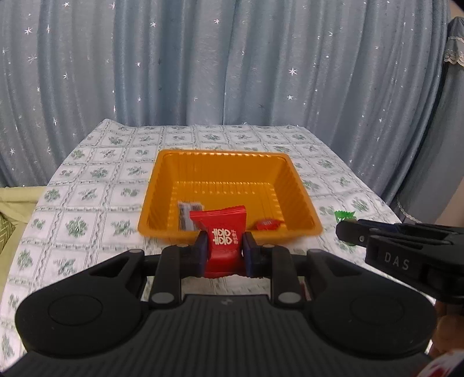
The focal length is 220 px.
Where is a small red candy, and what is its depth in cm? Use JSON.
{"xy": [268, 224], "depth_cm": 31.9}
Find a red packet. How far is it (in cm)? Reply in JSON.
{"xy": [223, 241], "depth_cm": 14.4}
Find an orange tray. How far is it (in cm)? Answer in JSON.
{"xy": [302, 200], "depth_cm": 36.2}
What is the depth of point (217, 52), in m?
0.60
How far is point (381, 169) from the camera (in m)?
1.12
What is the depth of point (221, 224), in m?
0.16
